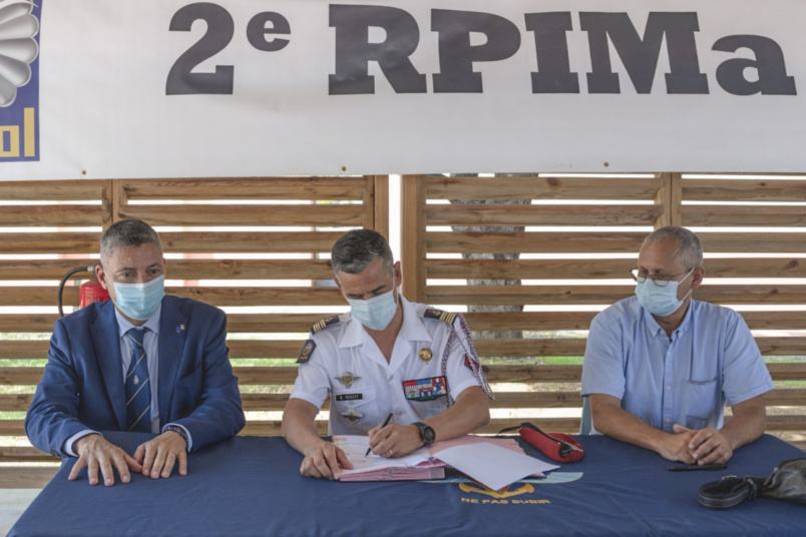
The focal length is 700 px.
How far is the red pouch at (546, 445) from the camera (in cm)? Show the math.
Endpoints: (509, 426), (580, 460)
Actual size ≈ 25.0 cm
Apparent size = √((580 − 509)² + (460 − 426)²) = 79 px
Distance from the camera = focal length × actual size ÷ apparent size = 700 × 25.0 ÷ 79 = 221.5 cm
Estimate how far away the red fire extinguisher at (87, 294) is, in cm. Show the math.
Endpoints: (58, 309), (107, 290)
Actual size ≈ 25.5 cm
Apparent size = √((107 − 58)² + (309 − 290)²) = 53 px
Distance from the camera = focal length × actual size ÷ apparent size = 700 × 25.5 ÷ 53 = 336.8 cm
